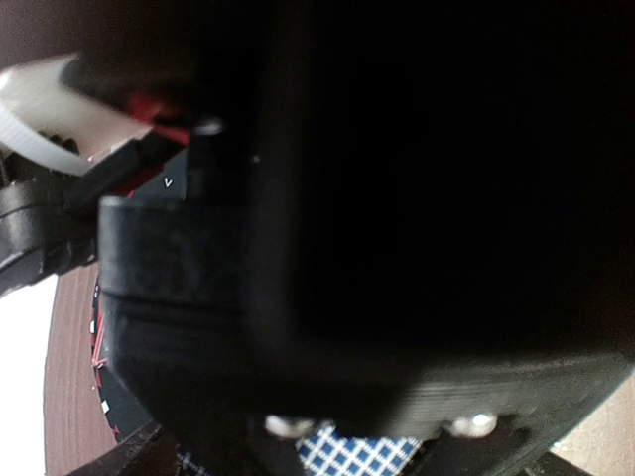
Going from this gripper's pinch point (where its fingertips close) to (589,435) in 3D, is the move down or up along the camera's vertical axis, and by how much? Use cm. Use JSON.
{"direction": "down", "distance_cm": 7.7}

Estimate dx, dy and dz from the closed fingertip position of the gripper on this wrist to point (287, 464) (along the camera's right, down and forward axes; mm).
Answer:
(-8, -15, -43)

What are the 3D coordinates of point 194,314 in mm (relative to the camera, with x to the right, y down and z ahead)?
(-13, 7, 31)

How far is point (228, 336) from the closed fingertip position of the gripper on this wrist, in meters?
0.077

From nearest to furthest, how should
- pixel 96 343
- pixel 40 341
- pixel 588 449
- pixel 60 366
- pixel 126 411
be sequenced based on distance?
pixel 588 449, pixel 126 411, pixel 96 343, pixel 60 366, pixel 40 341

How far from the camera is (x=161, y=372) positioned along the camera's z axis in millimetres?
33

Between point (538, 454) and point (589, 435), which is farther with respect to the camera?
point (589, 435)

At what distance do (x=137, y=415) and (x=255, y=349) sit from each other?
0.328 metres

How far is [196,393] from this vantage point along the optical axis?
0.112 feet

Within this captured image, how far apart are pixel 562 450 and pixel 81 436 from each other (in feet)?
1.547

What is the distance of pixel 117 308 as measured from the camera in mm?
32

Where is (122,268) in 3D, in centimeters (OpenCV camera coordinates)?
(-2.1, 0.2, 3.0)

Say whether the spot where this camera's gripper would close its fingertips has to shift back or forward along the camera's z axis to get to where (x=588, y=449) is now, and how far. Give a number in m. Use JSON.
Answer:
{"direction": "forward", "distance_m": 0.059}

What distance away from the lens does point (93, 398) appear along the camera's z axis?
28.8 cm

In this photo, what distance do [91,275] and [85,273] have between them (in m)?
0.017

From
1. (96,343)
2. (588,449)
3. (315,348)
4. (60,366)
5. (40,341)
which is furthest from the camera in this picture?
(40,341)

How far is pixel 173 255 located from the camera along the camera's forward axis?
0.030m

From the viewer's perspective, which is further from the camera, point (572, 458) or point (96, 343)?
point (96, 343)

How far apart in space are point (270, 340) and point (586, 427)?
0.827 feet

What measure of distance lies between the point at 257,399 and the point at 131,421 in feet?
1.088

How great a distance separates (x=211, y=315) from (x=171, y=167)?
0.381 m

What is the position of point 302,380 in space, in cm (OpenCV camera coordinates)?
(-0.2, 1.3, 3.2)

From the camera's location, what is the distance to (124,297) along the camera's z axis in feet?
0.102

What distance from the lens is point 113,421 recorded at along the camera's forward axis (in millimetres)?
267

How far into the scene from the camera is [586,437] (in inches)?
6.14

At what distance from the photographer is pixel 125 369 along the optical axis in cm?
3.3

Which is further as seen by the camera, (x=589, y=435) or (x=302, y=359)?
(x=589, y=435)
